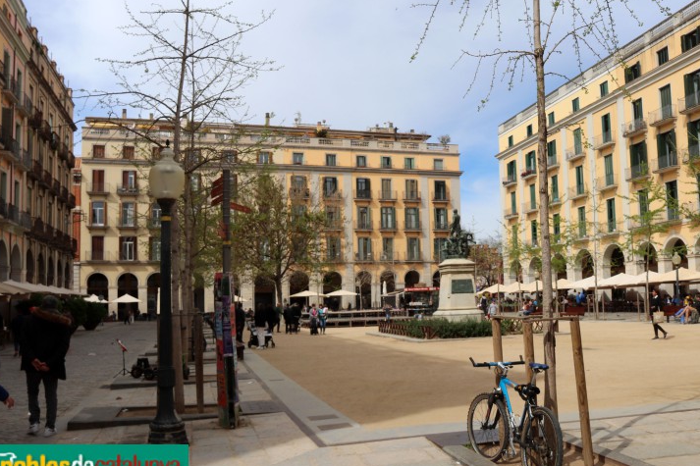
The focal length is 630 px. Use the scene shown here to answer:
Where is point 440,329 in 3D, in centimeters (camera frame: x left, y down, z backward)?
(-311, 331, -2168)

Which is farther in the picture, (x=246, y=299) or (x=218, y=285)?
(x=246, y=299)

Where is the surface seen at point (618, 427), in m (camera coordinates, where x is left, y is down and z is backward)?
(-3.00, 2.17, -7.04)

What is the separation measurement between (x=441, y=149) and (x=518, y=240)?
16064 millimetres

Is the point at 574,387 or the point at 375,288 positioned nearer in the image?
the point at 574,387

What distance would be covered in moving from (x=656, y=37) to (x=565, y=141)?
11.5m

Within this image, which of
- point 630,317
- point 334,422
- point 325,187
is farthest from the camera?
point 325,187

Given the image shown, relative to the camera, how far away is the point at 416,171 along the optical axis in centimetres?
6483

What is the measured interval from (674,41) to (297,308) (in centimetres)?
2854

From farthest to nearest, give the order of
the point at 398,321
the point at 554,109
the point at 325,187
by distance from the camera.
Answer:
the point at 325,187, the point at 554,109, the point at 398,321

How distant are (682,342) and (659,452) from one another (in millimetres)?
14506

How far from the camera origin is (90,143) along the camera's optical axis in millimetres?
57397

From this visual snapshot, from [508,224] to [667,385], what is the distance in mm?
50982

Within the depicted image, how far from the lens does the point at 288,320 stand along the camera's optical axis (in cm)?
3189

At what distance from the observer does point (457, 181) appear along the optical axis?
66.3 m

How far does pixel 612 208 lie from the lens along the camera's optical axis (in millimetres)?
45408

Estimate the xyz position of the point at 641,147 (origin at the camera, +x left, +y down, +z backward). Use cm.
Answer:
(-1952, -572, -4235)

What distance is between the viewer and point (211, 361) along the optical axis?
56.2 ft

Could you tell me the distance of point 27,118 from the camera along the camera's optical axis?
3649 cm

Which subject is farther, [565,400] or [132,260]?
[132,260]

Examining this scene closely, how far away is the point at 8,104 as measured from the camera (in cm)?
3293

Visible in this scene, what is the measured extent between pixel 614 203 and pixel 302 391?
39729 millimetres

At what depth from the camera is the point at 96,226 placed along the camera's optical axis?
2268 inches
